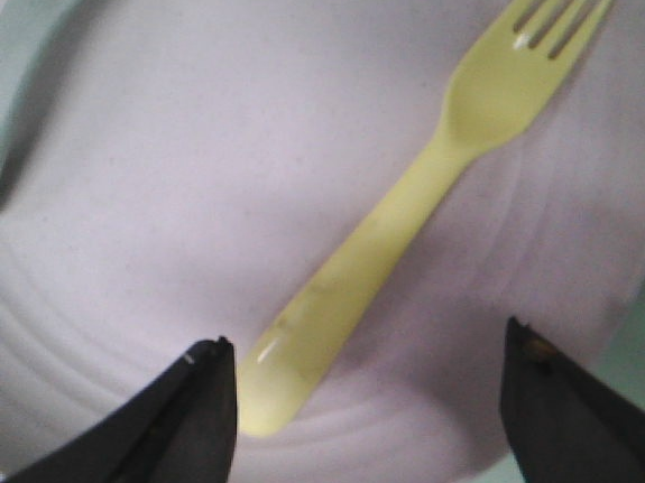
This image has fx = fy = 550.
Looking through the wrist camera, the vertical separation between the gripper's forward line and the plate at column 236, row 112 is 4.4 centimeters up.
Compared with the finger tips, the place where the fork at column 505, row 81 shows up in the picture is higher.
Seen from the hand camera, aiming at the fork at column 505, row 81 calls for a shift up.
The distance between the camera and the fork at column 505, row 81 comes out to 15.1 centimeters.
